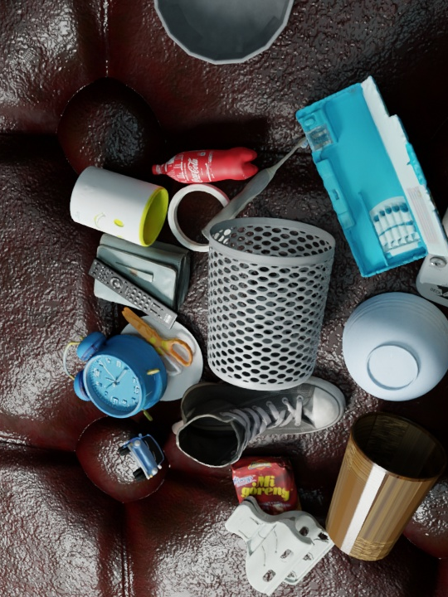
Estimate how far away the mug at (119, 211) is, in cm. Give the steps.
Endpoints: (72, 189), (165, 220)
Actual size ≈ 13.1 cm
Size in pixels = √((165 - 72)² + (220 - 189)²) = 98 px
Focal length ≈ 760 px
Distance = focal length · actual size / size in pixels = 760 · 13.1 / 98 = 101.6 cm
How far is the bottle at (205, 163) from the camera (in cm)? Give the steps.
Endpoints: (152, 173), (255, 166)
Actual size ≈ 13.5 cm
Size in pixels = √((255 - 152)² + (173 - 166)²) = 103 px
Distance = focal length · actual size / size in pixels = 760 · 13.5 / 103 = 99.6 cm
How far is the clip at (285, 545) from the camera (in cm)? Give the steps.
Endpoints: (238, 505), (307, 574)
Actual size ≈ 14.0 cm
Size in pixels = √((307 - 238)² + (574 - 505)²) = 98 px
Distance = focal length · actual size / size in pixels = 760 · 14.0 / 98 = 108.6 cm
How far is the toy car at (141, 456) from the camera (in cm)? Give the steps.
Endpoints: (131, 437), (155, 474)
Actual size ≈ 6.5 cm
Size in pixels = √((155 - 131)² + (474 - 437)²) = 44 px
Distance = focal length · actual size / size in pixels = 760 · 6.5 / 44 = 112.3 cm
